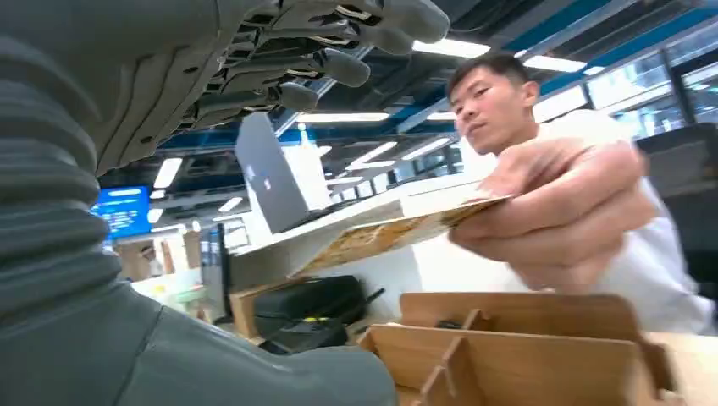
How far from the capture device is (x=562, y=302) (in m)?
0.213

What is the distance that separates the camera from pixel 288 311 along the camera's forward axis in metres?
0.754

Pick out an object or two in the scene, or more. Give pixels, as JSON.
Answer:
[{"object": "card", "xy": [398, 231]}]

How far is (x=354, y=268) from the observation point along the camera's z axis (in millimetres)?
794

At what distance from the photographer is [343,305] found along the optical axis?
76.8cm

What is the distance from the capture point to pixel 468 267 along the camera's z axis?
460 mm

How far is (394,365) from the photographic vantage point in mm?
294
